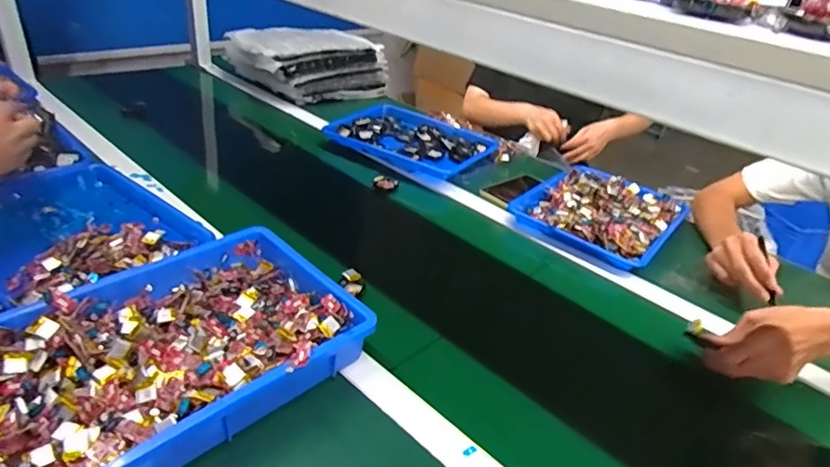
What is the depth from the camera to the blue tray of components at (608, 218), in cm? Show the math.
Edges: (532, 188), (661, 248)
True size parallel to the image plane ~ 26.4 cm
Size in the image = sqrt((661 - 532)**2 + (248 - 188)**2) = 142 px
Focal length ~ 520 px
Distance = focal length * true size / size in the image = 520 * 26.4 / 142 = 96.7 cm
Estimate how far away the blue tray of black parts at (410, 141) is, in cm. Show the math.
Edges: (322, 129), (498, 146)
True size parallel to the image plane ~ 39.1 cm
Size in the image = sqrt((498 - 322)**2 + (146 - 129)**2) = 177 px
Distance = focal length * true size / size in the image = 520 * 39.1 / 177 = 114.9 cm
